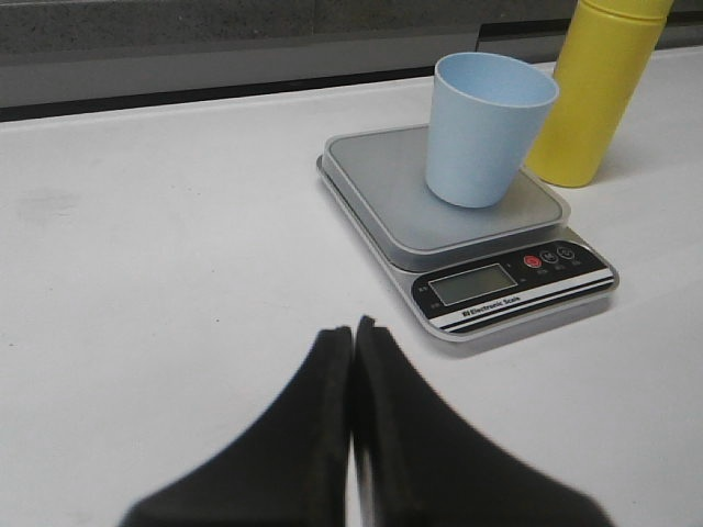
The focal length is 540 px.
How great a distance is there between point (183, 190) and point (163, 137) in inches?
3.18

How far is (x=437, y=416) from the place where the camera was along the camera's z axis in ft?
0.266

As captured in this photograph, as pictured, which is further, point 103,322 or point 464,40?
point 464,40

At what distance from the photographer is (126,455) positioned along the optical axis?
0.844ft

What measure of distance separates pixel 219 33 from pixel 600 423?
43.0 cm

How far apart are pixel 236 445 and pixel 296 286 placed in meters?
0.280

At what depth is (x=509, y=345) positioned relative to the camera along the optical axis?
332mm

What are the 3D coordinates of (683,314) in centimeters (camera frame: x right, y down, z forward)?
(22.4, 5.1, 36.7)

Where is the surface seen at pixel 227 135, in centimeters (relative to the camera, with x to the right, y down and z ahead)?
(-11.2, -9.3, 48.3)

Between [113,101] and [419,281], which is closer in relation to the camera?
[419,281]

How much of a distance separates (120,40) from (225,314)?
280 mm

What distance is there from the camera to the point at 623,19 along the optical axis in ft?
1.242

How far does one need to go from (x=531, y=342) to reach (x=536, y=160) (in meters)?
0.201

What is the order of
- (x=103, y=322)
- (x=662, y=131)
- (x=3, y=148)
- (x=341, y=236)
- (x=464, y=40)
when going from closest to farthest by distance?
(x=103, y=322) < (x=341, y=236) < (x=3, y=148) < (x=662, y=131) < (x=464, y=40)

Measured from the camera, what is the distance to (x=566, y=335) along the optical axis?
342mm

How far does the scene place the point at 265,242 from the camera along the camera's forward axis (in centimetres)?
38.1

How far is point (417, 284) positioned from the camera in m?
0.334

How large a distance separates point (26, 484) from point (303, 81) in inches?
17.52

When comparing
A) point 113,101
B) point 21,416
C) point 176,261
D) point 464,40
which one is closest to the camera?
point 21,416

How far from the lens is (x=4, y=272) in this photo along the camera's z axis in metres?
0.335

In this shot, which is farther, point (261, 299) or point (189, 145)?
point (189, 145)

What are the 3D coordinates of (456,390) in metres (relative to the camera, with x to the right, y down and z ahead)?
(0.058, 0.085, 0.303)

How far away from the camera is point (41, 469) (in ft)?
0.814
